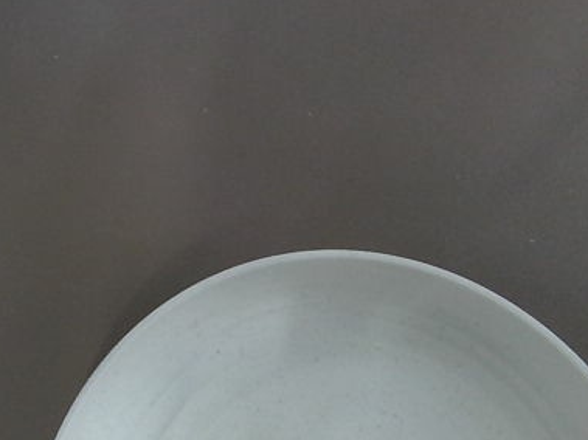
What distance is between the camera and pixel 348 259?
0.244m

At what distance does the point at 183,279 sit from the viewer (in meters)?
0.279

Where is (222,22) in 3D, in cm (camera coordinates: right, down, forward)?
(-3.1, -8.6, 31.1)

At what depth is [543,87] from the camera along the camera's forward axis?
0.279 m

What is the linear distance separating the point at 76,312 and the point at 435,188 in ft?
0.487

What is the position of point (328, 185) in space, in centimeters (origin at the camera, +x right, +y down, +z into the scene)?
(1.3, -1.4, 28.1)

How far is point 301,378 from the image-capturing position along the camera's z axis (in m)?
0.255

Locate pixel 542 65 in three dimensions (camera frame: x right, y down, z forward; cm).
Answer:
(9.4, -5.9, 28.2)

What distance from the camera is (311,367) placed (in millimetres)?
255

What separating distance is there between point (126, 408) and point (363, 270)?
0.097m

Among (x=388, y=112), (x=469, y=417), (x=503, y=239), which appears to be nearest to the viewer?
(x=469, y=417)

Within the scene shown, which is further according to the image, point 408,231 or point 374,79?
point 374,79

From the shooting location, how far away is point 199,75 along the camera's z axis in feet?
1.000

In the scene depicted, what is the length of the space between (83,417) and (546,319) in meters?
0.164

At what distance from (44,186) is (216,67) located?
0.090m

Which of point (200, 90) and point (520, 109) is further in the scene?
point (200, 90)

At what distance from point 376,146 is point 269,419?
0.111 metres

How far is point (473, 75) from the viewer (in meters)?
0.285

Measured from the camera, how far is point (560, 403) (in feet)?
0.745

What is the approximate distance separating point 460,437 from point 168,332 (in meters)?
0.105

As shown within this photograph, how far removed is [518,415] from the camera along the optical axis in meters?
0.236

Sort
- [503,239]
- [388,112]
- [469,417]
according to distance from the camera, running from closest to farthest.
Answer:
[469,417] < [503,239] < [388,112]

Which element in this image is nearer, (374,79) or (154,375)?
(154,375)
